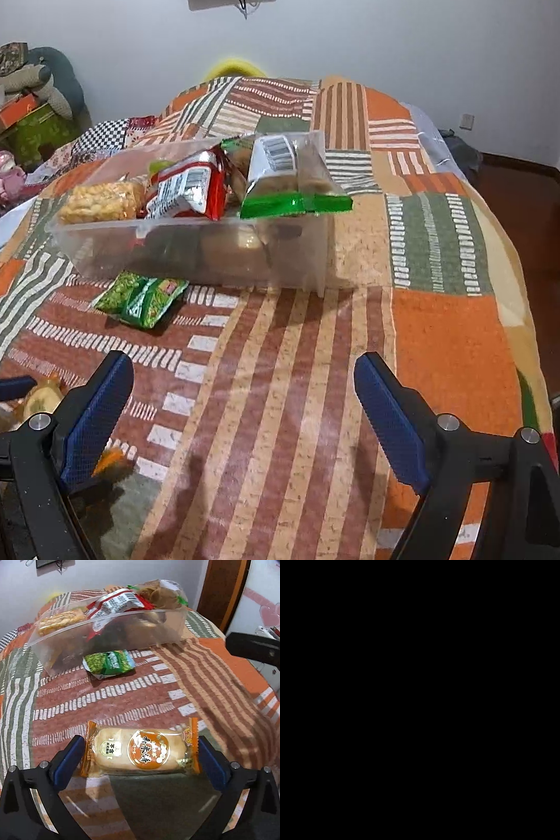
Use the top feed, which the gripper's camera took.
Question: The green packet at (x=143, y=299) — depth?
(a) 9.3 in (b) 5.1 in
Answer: a

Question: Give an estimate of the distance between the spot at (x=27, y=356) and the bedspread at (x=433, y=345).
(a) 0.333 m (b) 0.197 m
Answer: a

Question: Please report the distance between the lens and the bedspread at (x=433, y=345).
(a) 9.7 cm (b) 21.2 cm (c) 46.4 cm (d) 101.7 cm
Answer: b

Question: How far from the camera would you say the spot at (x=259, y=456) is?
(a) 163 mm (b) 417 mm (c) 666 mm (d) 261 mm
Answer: a

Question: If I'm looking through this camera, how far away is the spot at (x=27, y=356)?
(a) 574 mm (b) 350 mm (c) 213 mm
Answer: c

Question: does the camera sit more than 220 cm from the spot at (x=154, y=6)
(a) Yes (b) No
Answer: b

